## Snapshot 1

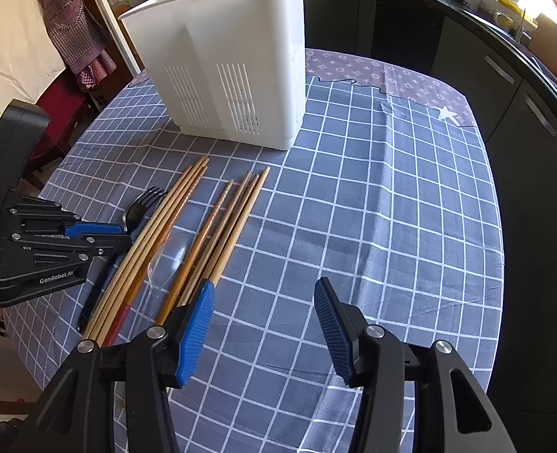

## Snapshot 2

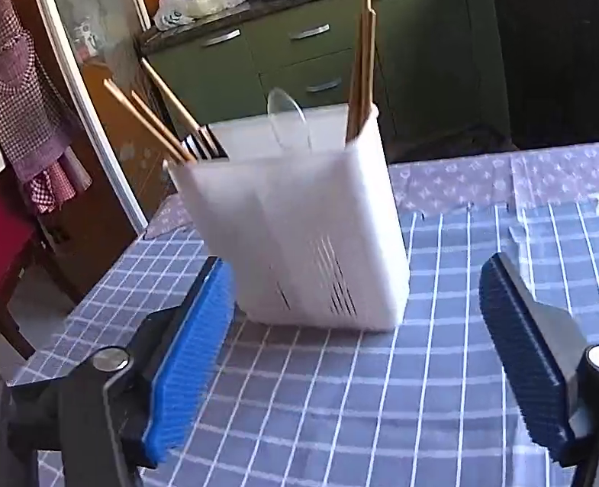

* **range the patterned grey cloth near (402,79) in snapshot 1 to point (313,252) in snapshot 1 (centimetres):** 30.4
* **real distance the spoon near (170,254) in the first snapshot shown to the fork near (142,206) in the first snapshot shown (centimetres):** 6.1
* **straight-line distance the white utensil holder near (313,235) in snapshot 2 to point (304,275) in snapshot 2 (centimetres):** 4.1
